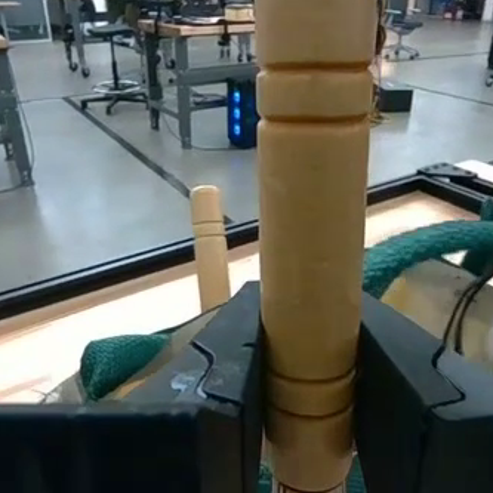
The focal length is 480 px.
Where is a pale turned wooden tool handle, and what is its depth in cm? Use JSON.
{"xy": [316, 27], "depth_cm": 6.8}
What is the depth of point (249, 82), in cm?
363.3
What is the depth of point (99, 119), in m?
4.234
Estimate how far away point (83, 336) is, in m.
0.409
